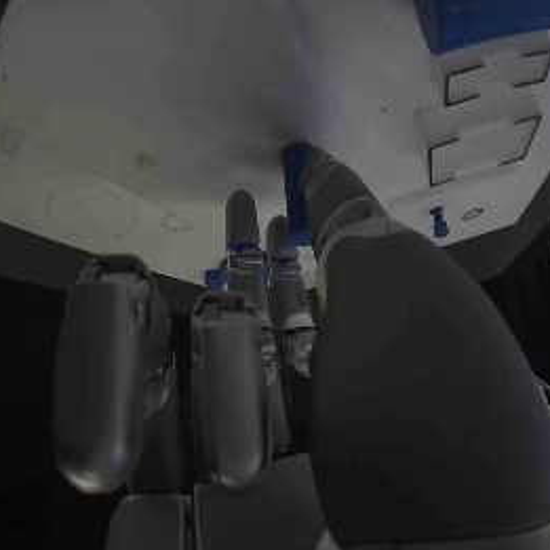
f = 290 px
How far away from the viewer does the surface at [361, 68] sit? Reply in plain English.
I'd say 107 millimeters.
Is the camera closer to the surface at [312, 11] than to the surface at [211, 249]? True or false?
True.
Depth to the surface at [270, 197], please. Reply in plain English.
169 millimeters from the camera.
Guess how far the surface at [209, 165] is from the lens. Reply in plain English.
137 millimeters, roughly.
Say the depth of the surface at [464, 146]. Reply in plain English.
Looks like 124 millimeters.
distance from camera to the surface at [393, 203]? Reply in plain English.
Depth: 209 millimeters.
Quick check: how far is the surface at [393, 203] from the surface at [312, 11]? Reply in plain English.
151 millimeters or so.
